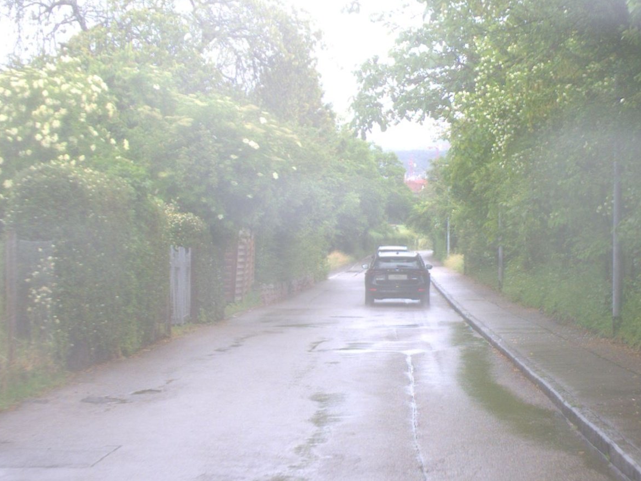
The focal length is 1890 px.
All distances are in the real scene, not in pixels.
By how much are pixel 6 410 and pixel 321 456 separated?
4.16 metres

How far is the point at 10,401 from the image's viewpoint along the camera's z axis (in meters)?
17.0

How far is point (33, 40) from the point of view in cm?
5607

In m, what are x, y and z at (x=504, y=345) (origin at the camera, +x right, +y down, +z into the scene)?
(2.75, 1.56, 28.01)

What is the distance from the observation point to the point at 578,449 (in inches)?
545

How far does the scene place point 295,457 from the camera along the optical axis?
1349 centimetres

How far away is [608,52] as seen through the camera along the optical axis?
76.8 ft

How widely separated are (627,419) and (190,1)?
126 feet

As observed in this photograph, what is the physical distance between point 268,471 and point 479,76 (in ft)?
62.6

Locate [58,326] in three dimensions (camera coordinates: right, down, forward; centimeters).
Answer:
(-282, 92, 2045)

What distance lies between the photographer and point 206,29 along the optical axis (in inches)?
1973

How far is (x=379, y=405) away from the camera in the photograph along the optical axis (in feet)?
56.8

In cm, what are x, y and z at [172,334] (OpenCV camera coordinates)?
(-229, 144, 2929)

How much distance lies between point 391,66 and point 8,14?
2466 centimetres

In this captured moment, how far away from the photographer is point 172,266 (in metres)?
28.5

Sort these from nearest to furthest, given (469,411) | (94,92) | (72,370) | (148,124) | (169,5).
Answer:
(469,411) < (72,370) < (94,92) < (148,124) < (169,5)

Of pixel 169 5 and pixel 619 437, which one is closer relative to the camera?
pixel 619 437

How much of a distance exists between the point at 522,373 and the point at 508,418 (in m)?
5.34

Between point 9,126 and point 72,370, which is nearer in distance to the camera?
point 72,370

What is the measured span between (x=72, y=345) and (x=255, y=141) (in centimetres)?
1770

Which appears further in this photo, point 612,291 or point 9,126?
point 9,126

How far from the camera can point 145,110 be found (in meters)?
38.9

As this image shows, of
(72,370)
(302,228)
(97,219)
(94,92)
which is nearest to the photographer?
(72,370)
